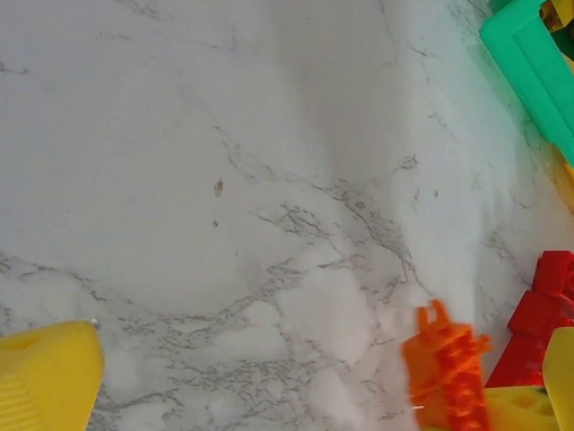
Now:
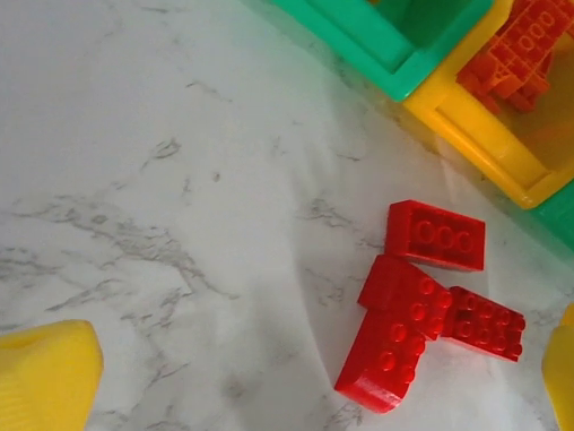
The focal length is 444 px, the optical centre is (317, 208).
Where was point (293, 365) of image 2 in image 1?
hidden
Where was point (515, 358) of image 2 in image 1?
out of view
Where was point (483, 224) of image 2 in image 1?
out of view
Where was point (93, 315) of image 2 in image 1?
[343, 278]
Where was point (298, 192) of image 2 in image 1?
[484, 222]
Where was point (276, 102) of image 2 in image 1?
[481, 145]
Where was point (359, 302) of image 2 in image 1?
[509, 326]
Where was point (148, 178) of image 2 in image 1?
[395, 181]
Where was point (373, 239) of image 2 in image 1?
[525, 276]
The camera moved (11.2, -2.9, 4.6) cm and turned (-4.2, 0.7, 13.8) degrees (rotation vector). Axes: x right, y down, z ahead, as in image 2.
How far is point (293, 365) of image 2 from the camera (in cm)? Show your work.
Match in image 1: hidden, so can't triangulate
Depth ≈ 22.6 cm
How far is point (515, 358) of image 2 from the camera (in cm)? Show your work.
Match in image 1: out of view, so can't triangulate
Depth ≈ 28.2 cm
